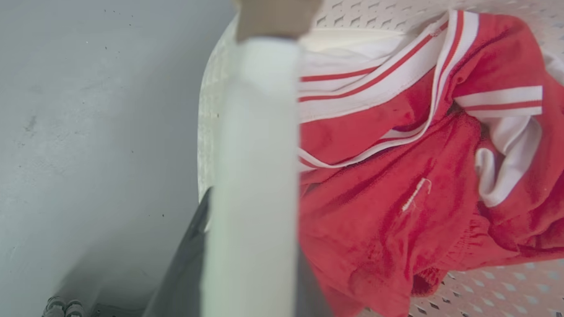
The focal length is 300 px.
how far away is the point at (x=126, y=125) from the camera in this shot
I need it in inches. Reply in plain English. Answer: Approximately 13.0 inches.
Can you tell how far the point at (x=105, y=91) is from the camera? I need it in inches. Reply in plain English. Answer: Looks like 12.8 inches.
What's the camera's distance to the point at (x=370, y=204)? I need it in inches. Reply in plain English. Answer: I'd estimate 8.8 inches.
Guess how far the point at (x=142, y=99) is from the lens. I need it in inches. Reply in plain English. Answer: I'd say 13.1 inches.
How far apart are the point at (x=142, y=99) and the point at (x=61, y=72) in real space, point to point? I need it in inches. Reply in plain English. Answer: Best guess: 3.7 inches.
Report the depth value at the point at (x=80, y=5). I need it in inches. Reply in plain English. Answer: It's about 12.2 inches away.
